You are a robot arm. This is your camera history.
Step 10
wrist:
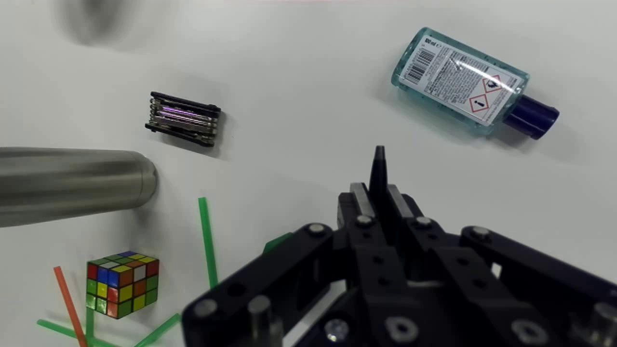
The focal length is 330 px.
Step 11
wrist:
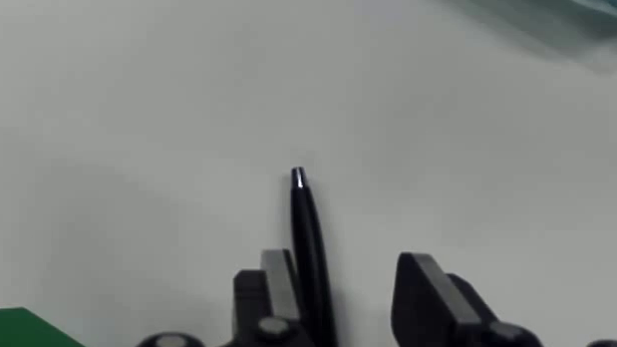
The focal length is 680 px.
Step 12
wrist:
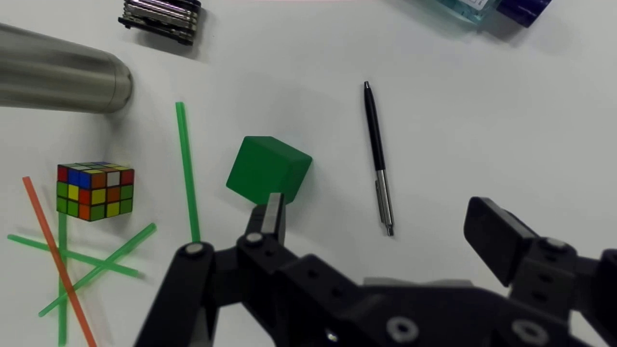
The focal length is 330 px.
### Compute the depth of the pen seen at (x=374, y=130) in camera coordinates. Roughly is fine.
0.28 m

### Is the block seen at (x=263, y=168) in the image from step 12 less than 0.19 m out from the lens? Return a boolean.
False

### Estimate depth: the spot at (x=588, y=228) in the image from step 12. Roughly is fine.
0.24 m

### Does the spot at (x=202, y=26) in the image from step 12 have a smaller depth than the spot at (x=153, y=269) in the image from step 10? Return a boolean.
True

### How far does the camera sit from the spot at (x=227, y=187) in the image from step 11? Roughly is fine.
0.21 m

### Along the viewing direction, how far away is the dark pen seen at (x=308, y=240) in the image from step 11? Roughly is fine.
0.20 m

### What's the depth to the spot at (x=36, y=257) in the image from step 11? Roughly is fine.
0.22 m

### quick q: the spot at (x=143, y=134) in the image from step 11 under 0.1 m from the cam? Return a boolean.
False

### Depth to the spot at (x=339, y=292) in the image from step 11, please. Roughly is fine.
0.20 m

